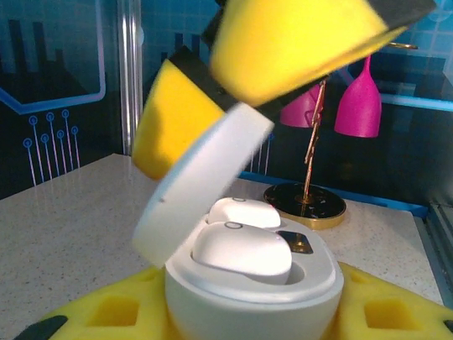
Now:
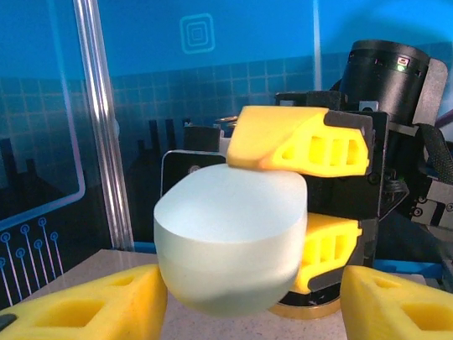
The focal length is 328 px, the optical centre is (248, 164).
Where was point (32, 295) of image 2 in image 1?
[52, 180]
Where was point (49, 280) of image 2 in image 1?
[67, 170]
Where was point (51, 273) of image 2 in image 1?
[69, 164]
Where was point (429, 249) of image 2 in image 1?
[418, 193]
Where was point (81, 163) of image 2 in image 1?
[104, 65]
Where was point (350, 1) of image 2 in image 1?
out of view
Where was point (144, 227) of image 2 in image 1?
hidden
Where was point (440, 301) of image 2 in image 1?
on the gripper
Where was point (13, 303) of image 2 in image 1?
[36, 183]
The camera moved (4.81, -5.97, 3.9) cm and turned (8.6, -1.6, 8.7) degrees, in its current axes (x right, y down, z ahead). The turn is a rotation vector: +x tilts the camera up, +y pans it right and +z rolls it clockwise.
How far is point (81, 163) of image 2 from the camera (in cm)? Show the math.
In image 1: (104, 65)
Lens distortion: small
Corrected for the turn = (104, 65) rotated by (-8.6, 1.6, -8.7) degrees = (110, 138)
Parallax in x = 110 - 81 = 29 px
Pixels from centre = 110 - 248 = -138 px
Depth = (focal length × move right - pixels from centre × move ahead) / parallax = (328 × 4.81 - (-138) × 3.9) / 29 = (1577.68 - (-538.2)) / 29 = 2115.88 / 29 = 73.0 cm
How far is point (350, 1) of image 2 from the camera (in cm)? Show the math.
In image 1: out of view, so can't triangulate
Depth by eye ≈ 58.5 cm
